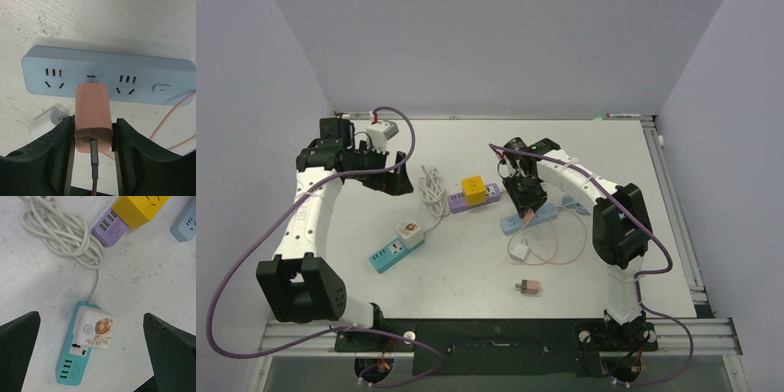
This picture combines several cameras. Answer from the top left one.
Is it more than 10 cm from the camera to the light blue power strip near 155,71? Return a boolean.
True
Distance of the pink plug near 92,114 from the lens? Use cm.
12.7 cm.
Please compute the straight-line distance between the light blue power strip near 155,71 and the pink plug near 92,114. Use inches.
3.1 in.
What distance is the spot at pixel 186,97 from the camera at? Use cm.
18.3 cm.
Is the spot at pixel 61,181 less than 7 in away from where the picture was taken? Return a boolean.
True
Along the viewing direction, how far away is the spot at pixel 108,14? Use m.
0.158 m.
